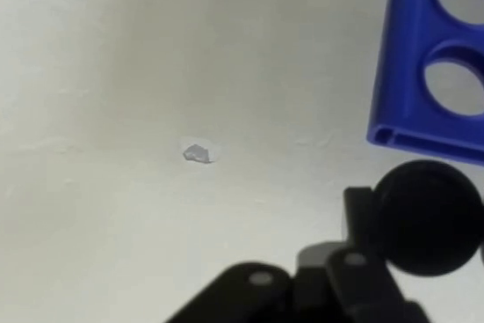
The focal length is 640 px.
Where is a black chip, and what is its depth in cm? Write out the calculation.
Pixel: (429, 221)
Opposite edges: (424, 276), (430, 160)
Span in pixels = √((430 − 424)² + (276 − 160)²) = 116 px
Real span ≈ 3.0 cm
Distance = focal length × real span / span in pixels = 640 × 3.0 / 116 = 16.6 cm
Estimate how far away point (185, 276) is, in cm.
29.7
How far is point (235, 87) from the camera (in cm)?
32.6
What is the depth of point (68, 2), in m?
0.32
